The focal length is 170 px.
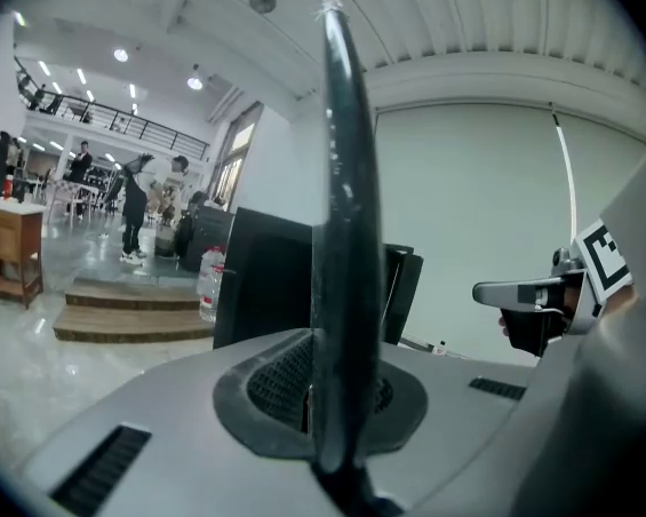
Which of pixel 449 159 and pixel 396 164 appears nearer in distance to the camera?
pixel 449 159

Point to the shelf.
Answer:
[8, 246]

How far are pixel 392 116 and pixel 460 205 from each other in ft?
4.11

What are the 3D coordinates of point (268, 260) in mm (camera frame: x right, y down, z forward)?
(-91, 3, 280)

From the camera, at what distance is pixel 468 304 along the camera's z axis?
1121 mm

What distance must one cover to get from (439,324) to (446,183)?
1178 millimetres

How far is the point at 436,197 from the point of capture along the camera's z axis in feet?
4.27

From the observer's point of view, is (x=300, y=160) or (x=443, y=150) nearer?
(x=443, y=150)

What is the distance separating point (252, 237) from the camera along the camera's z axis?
0.26 metres

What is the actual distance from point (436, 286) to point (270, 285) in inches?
55.98

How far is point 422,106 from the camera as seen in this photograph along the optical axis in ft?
4.34

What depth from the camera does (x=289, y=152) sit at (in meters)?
2.10

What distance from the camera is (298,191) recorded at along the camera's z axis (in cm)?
190.5

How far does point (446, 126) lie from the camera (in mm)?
1205

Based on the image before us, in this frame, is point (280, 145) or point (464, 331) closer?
point (464, 331)

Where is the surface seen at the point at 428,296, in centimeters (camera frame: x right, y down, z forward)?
(86.4, 32.4, 130.8)

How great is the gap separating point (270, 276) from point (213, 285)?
1.35m

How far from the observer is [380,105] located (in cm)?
155.5
